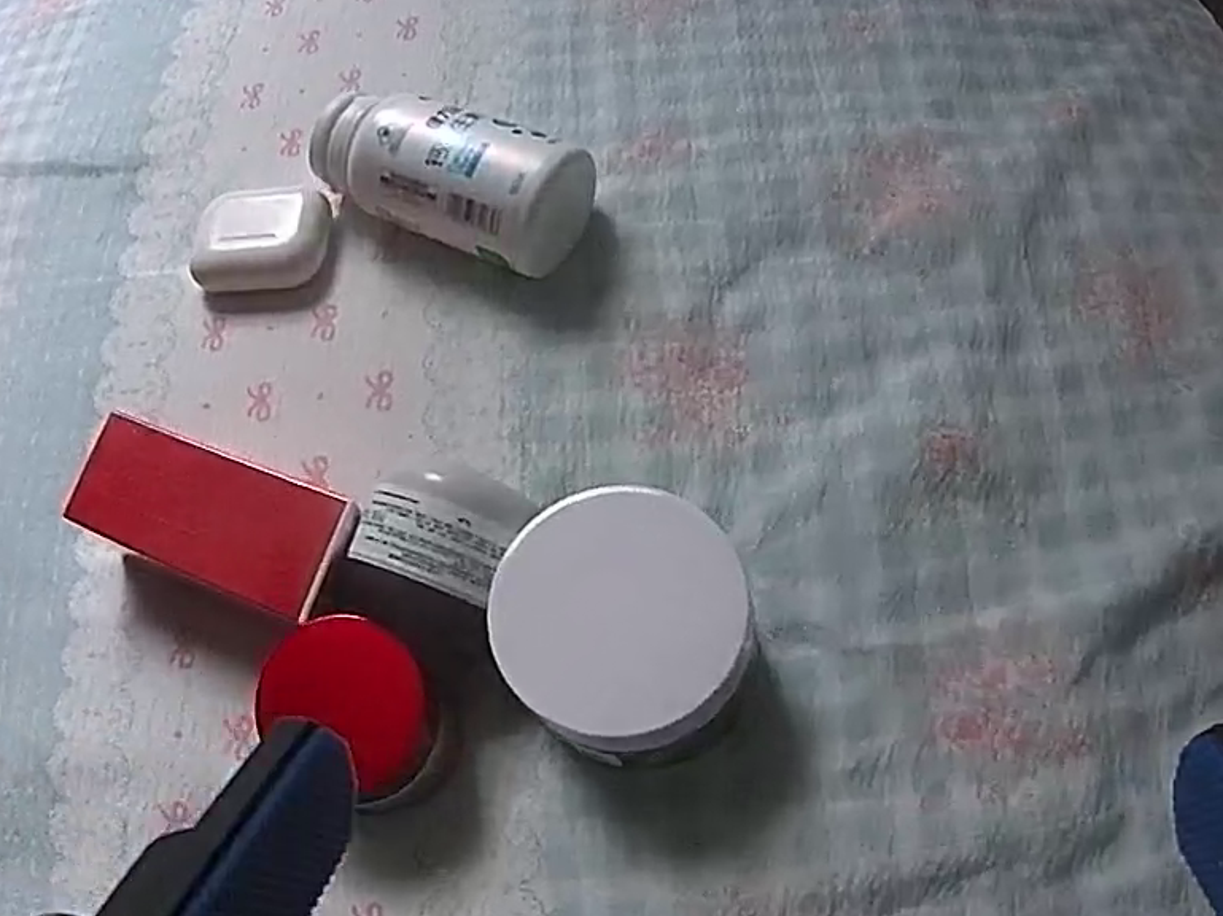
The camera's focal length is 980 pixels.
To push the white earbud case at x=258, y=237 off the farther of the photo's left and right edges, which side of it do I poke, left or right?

Left.

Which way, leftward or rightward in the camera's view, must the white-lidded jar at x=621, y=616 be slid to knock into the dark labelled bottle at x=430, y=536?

Leftward.

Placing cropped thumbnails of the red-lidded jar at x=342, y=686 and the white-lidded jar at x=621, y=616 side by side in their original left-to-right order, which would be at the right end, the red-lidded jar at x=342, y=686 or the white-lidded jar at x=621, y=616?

The white-lidded jar.

